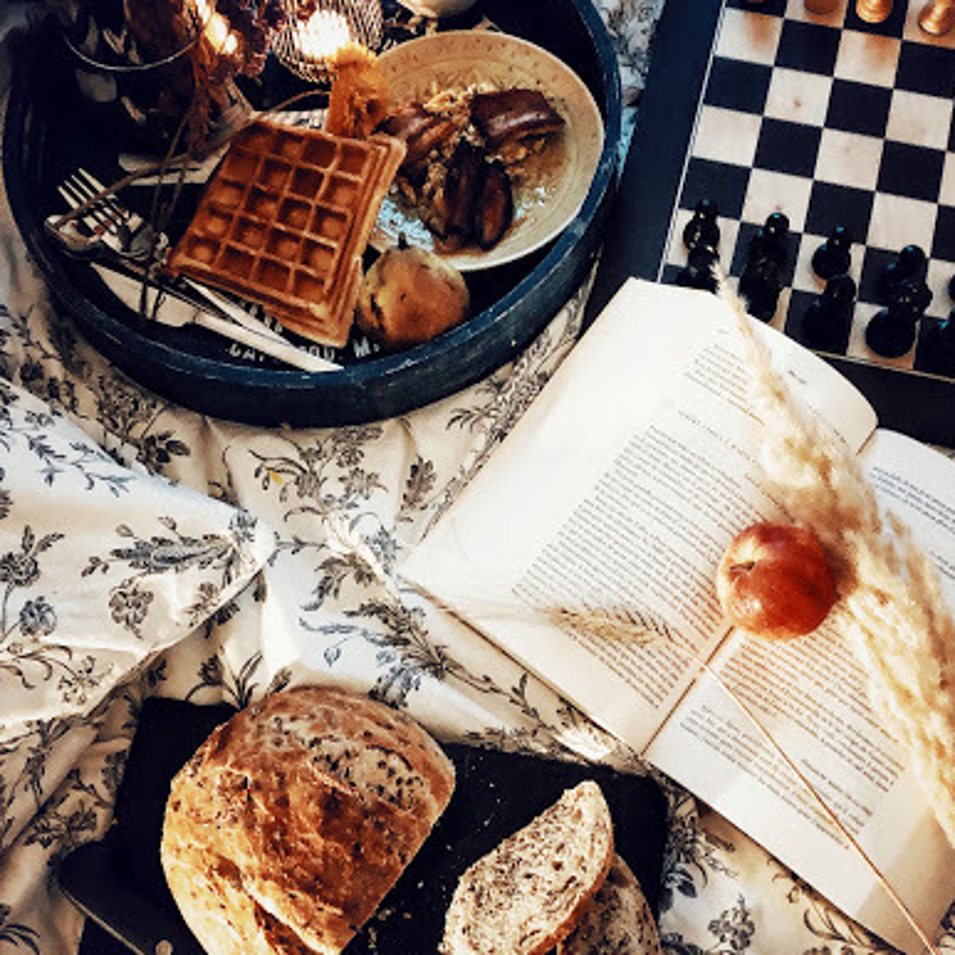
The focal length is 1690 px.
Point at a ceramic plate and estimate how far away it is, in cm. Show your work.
Location: (538, 176)
Endpoints: (458, 30), (545, 243)
Size in pixels = sqrt((545 - 458)^2 + (243 - 30)^2) = 230 px
True size ≈ 14.2 cm
Distance from the camera = focal length * true size / size in pixels = 1690 * 14.2 / 230 = 104.3 cm
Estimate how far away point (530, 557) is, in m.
0.98
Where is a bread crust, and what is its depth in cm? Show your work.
Location: (298, 827)
Endpoints: (201, 943), (397, 711)
Size in pixels = sqrt((397 - 201)^2 + (943 - 711)^2) = 304 px
True size ≈ 16.1 cm
Distance from the camera = focal length * true size / size in pixels = 1690 * 16.1 / 304 = 89.5 cm
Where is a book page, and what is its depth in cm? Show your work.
Location: (622, 503)
Endpoints: (528, 666), (731, 315)
Size in pixels = sqrt((731 - 528)^2 + (666 - 315)^2) = 405 px
True size ≈ 23.7 cm
Distance from the camera = focal length * true size / size in pixels = 1690 * 23.7 / 405 = 98.9 cm
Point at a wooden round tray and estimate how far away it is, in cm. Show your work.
Location: (359, 379)
Endpoints: (43, 270), (617, 112)
Size in pixels = sqrt((617 - 43)^2 + (270 - 112)^2) = 595 px
True size ≈ 35.3 cm
Distance from the camera = focal length * true size / size in pixels = 1690 * 35.3 / 595 = 100.3 cm
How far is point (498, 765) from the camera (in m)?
0.96
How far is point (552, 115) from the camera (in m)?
1.03
